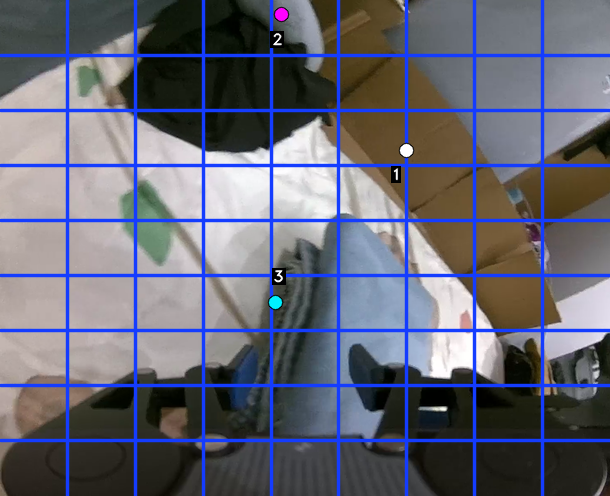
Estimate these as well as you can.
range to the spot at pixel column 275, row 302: 31.1cm
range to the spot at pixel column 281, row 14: 34.4cm
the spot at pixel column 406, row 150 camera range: 61.0cm
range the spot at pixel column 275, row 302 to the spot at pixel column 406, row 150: 46.9cm
